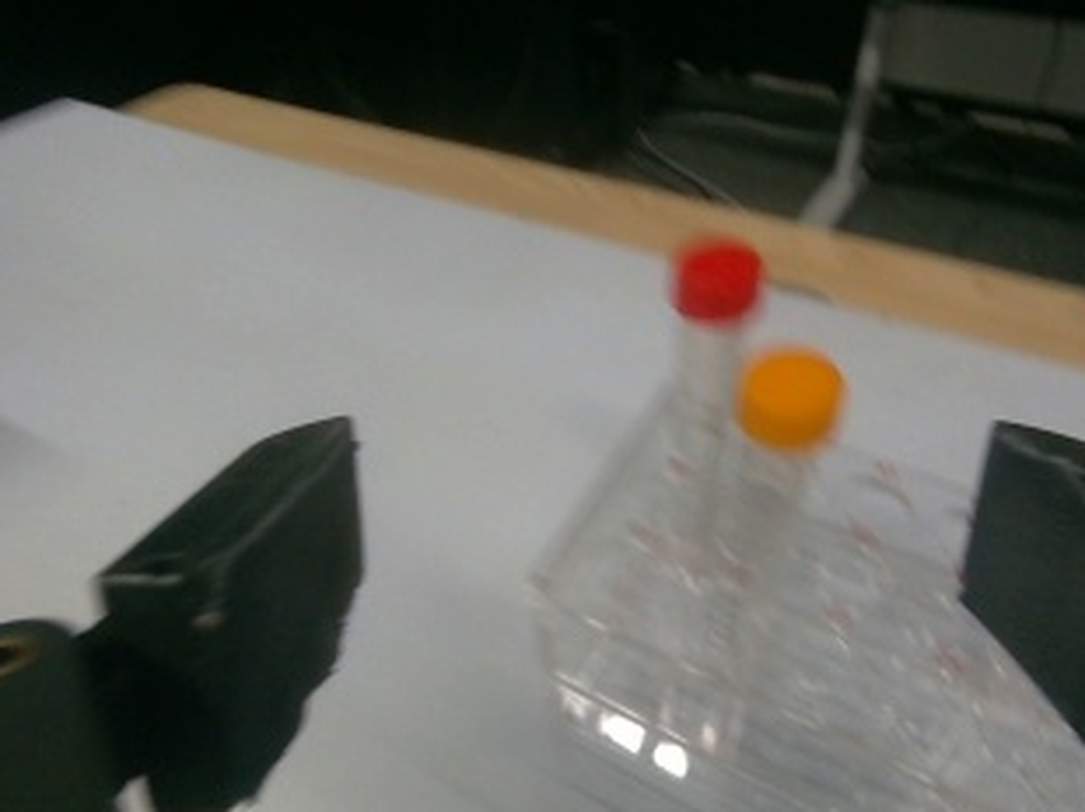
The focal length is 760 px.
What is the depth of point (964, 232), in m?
1.530
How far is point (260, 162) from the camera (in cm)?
48.5
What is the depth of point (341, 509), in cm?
8.4
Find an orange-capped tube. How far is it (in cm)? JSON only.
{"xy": [789, 400], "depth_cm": 14.6}
